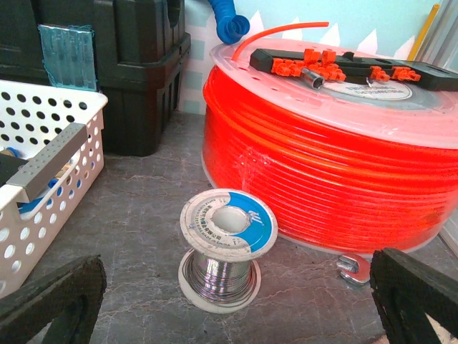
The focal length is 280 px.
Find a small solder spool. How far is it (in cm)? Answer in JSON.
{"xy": [230, 227], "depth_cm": 17.6}
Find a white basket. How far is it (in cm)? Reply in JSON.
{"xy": [36, 112], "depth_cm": 27.3}
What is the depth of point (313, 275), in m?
0.227
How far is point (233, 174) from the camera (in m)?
0.260
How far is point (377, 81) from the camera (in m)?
0.301
